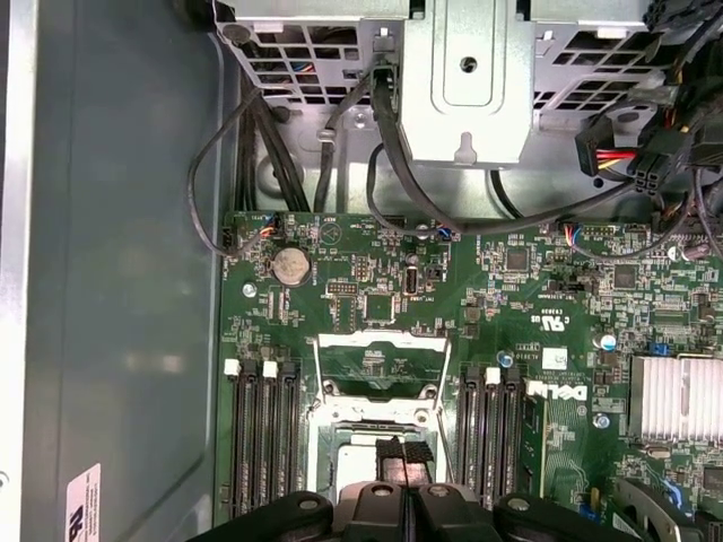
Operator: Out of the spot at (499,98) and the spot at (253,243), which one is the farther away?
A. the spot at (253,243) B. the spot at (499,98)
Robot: A.
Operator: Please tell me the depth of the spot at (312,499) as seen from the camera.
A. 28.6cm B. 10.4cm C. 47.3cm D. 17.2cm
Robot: B.
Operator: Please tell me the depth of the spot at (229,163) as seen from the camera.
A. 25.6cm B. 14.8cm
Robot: A.
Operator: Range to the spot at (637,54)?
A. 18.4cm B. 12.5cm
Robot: A.
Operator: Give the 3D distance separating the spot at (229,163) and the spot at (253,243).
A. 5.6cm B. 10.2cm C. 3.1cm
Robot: A.
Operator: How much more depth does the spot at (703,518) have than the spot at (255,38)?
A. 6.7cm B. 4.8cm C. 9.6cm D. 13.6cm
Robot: B.
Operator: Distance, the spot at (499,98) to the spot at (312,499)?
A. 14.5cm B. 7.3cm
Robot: A.
